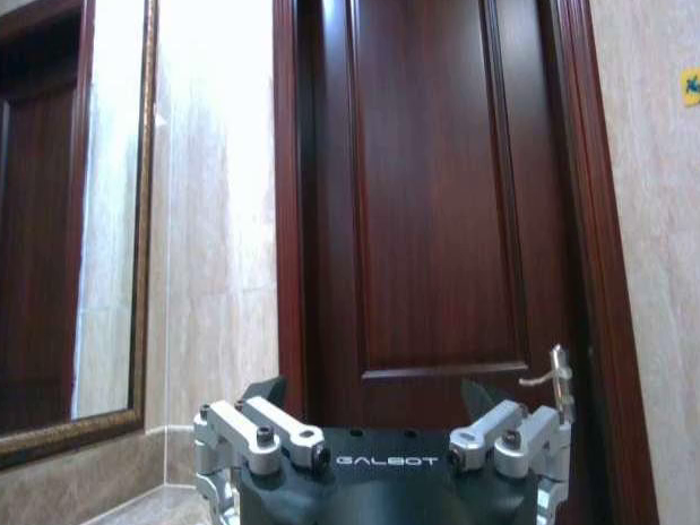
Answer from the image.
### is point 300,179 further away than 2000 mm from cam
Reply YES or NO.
NO

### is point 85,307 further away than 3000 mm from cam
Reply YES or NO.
NO

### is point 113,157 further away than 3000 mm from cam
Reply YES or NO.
NO

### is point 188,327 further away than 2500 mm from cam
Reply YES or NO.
NO

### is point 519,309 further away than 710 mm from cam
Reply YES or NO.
YES

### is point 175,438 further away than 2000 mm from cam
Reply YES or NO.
NO

